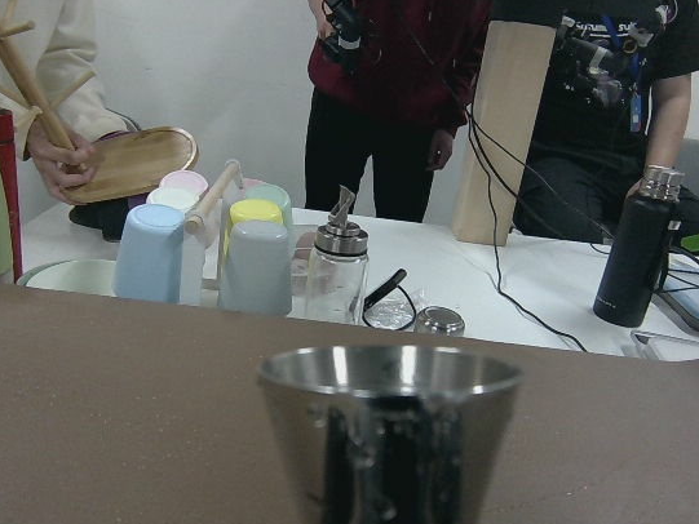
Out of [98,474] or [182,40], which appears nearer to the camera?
[98,474]

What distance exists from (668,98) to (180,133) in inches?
50.47

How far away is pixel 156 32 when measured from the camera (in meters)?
2.13

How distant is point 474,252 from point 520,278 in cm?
11.2

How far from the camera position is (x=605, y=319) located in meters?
0.89

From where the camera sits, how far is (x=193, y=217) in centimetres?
52.6

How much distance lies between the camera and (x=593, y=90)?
1.48 m

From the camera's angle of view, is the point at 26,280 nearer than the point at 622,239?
Yes

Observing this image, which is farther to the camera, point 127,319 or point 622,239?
point 622,239

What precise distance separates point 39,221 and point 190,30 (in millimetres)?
1425

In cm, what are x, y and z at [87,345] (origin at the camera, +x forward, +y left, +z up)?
(44.2, 19.5, -6.2)

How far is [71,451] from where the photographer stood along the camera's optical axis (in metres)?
0.34

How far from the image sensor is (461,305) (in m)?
0.87

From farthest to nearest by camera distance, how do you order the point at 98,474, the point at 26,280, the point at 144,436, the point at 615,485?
1. the point at 26,280
2. the point at 615,485
3. the point at 144,436
4. the point at 98,474

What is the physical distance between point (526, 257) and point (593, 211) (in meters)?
0.37

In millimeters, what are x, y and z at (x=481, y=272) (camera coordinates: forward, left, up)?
(999, -217, -18)

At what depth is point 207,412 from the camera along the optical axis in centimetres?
39.1

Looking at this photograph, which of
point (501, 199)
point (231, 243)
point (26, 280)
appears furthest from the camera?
point (501, 199)

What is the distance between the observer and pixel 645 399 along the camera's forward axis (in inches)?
19.21

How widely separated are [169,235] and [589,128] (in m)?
1.25

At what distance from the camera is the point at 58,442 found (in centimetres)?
34.5

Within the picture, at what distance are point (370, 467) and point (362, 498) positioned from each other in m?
0.01

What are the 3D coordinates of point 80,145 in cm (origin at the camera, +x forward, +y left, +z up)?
(77.8, 35.3, 15.4)
